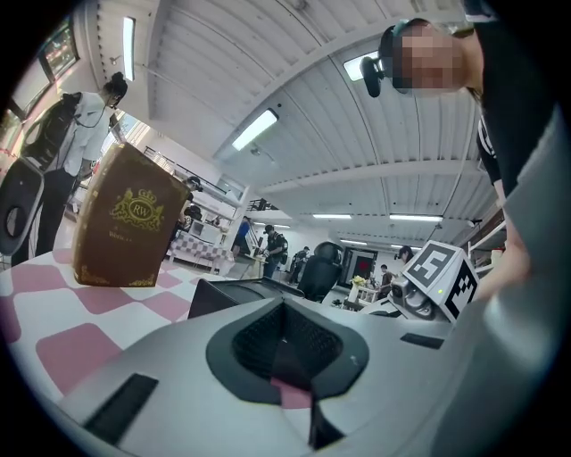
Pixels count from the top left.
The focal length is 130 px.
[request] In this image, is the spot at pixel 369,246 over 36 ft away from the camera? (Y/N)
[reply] N
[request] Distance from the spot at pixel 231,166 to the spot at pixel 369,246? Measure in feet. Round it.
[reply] Straight line: 20 ft.
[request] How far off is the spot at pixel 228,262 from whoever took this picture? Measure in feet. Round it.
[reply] It's about 6 ft away.
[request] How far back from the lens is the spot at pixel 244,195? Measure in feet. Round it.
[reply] 13 ft, roughly.
